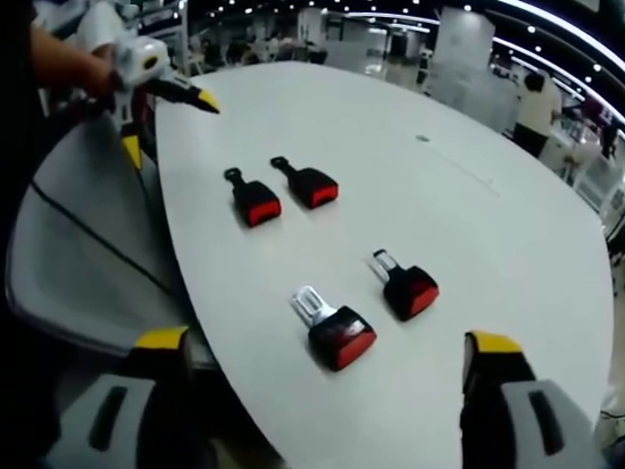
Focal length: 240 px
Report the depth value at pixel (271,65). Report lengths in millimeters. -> 1409
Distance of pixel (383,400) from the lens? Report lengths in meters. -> 0.175
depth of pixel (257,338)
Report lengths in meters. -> 0.214
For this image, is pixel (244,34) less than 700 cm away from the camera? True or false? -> True
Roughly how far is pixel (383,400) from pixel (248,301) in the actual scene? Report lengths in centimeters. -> 16.8
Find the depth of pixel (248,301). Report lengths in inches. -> 9.5
